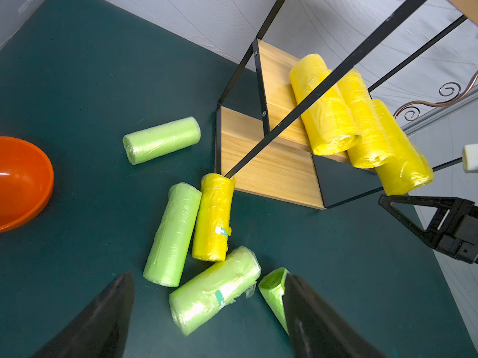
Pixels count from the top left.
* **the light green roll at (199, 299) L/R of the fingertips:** Left.
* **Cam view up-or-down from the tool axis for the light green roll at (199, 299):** Down.
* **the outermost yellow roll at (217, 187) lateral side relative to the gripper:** Right.
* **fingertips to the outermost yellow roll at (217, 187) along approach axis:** 234mm.
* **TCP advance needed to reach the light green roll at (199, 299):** 105mm.
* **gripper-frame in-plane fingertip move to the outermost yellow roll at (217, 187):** 13mm right / 87mm down.
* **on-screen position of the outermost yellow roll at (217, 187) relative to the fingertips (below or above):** Above.
